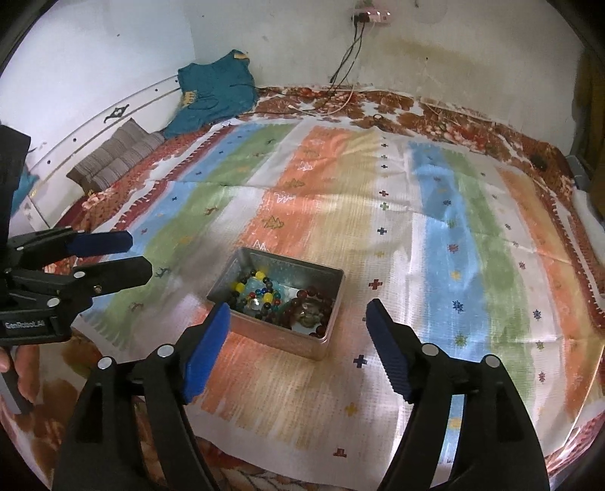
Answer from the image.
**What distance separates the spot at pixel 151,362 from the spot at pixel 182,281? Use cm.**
approximately 28.9 centimeters

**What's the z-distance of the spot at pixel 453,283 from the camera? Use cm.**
approximately 30.8 centimeters

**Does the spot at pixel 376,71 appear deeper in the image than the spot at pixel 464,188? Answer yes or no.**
yes

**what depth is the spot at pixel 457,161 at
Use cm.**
approximately 55.1 centimeters

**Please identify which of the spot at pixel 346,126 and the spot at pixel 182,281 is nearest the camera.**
the spot at pixel 182,281

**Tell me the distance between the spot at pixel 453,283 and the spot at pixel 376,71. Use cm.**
approximately 96.2 centimeters

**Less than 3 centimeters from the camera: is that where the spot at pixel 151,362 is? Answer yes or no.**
no

